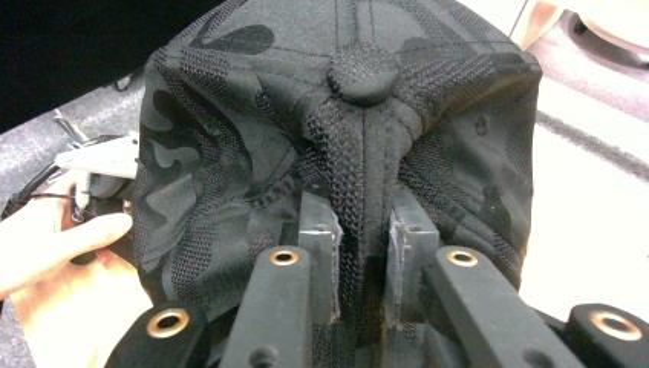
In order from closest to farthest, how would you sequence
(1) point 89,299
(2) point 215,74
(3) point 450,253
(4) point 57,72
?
(3) point 450,253
(2) point 215,74
(1) point 89,299
(4) point 57,72

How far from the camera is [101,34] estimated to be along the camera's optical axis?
120.8cm

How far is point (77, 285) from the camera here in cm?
33.6

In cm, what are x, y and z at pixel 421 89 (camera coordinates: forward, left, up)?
(9.2, -2.7, 2.6)

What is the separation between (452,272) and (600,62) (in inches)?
77.83

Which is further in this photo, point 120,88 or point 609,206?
point 120,88

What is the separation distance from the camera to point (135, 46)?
52.30 inches

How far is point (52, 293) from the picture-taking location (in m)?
0.332

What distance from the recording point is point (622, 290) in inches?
12.88

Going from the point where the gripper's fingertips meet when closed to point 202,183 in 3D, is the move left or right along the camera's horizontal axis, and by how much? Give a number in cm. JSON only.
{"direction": "left", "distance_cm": 5.4}

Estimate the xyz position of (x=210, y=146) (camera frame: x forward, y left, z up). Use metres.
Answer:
(0.120, 0.041, 0.013)

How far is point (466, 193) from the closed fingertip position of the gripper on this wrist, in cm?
4.0

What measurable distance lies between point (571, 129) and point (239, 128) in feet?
5.024

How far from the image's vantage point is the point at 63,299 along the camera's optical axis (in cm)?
32.8

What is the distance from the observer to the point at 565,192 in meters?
0.393

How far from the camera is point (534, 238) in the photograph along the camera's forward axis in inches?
14.19

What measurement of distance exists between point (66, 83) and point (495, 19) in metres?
1.667

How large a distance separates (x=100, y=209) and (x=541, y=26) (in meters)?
1.861

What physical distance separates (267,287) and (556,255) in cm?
38.8

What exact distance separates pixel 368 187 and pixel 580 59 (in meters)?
1.931

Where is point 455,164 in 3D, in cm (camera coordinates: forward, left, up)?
(11.5, -4.5, 0.6)

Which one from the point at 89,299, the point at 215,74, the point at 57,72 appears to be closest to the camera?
the point at 215,74

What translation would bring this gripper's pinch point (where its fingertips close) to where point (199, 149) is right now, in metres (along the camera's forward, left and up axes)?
(0.011, 0.055, 0.019)

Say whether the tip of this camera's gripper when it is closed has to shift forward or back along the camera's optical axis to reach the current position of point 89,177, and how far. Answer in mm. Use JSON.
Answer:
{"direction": "forward", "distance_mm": 145}

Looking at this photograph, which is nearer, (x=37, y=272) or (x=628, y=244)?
(x=37, y=272)

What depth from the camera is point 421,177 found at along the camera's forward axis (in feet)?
0.364

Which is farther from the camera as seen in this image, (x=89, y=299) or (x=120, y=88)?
(x=120, y=88)
